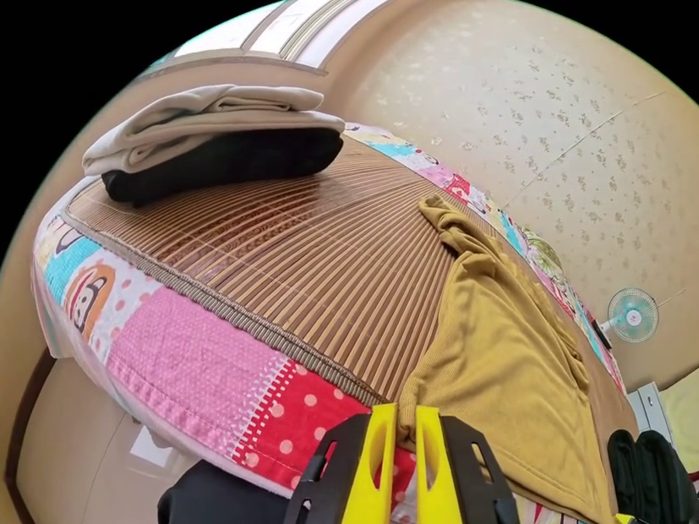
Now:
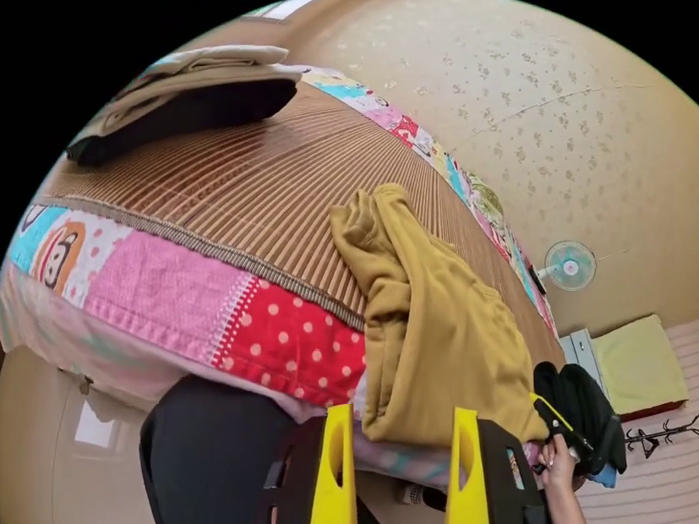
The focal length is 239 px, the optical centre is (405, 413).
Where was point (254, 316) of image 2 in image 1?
[287, 407]
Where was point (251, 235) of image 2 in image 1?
[292, 305]
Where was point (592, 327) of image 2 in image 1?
[659, 379]
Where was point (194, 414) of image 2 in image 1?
[216, 508]
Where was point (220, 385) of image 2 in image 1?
[241, 481]
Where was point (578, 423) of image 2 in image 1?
[655, 495]
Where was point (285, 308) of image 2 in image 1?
[324, 399]
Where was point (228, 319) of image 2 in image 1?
[256, 407]
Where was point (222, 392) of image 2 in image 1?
[248, 489]
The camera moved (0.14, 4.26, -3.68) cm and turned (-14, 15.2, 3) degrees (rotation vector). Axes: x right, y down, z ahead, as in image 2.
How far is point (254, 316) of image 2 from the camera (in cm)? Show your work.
Same point in image 1: (287, 407)
Lens distortion: too large to triangulate
Depth by eye ≈ 15.3 cm
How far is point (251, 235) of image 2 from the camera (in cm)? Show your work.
Same point in image 1: (292, 305)
Lens distortion: too large to triangulate
Depth by eye ≈ 15.0 cm
